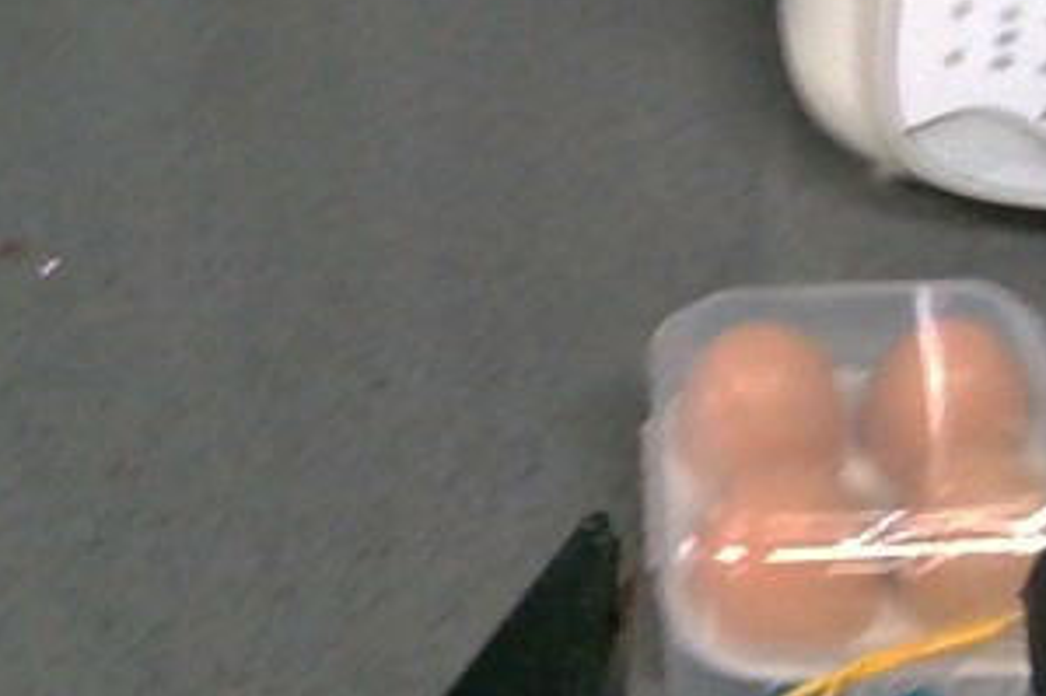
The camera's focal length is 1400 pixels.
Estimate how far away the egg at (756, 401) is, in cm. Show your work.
Actual span ≈ 4.1 cm
Edge pixels: (677, 416), (839, 387)
Apparent span = √((839 - 677)² + (416 - 387)²) = 165 px
Distance = focal length × actual span / apparent span = 1400 × 4.1 / 165 = 34.8 cm
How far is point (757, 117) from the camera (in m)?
0.562
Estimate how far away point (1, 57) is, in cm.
58.6
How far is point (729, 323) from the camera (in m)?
0.348
